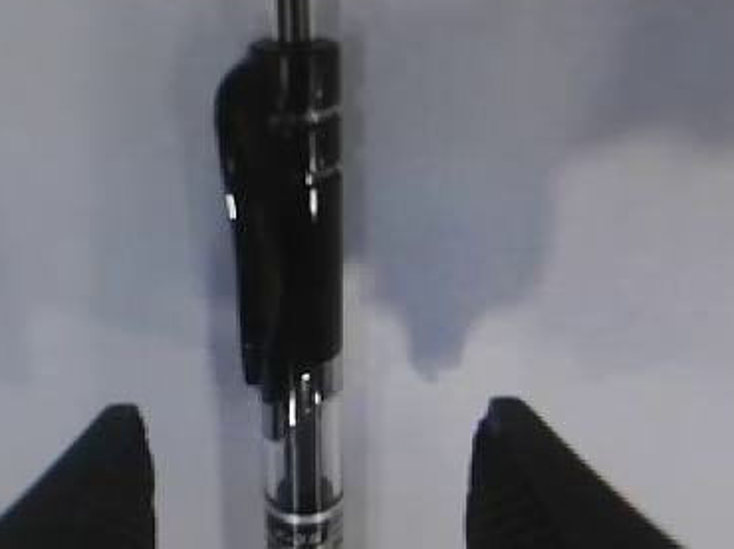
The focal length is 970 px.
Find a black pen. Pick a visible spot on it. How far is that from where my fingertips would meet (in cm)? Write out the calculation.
Where the fingertips would meet: at (305, 430), depth ≈ 12.1 cm
Black pen: at (278, 119), depth ≈ 12.0 cm
Ahead = object depth - fingertip depth = 12.0 - 12.1 = -0.1 cm
Right of the fingertips ≈ -0.3 cm
Down from the fingertips ≈ -3.9 cm
Total distance = √(ahead² + right² + down²) = √((-0.1)² + (-0.3)² + (-3.9)²) = 3.9 cm
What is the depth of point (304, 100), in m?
0.12
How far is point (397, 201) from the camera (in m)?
0.13
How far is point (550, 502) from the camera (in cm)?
9.1
